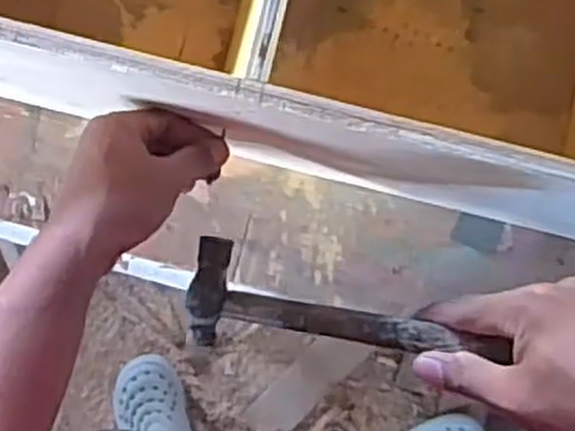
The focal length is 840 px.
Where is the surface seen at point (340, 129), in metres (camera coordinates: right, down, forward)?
(0.028, -0.050, 0.508)

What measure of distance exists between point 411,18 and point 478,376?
1.155 ft

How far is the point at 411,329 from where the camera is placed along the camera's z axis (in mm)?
537

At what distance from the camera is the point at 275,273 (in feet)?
2.28

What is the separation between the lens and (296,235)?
0.70m

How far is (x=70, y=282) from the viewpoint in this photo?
477mm

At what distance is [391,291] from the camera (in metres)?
0.72

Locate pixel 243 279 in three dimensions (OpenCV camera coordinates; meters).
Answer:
(-0.040, 0.053, 0.693)

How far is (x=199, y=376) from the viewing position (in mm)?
1472

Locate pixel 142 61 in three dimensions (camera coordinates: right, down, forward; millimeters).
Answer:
(-86, -89, 481)

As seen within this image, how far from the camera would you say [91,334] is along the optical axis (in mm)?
1456

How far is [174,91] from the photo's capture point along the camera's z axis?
0.50 metres

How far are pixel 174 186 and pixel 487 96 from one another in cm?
31.7

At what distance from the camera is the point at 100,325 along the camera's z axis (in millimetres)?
1457
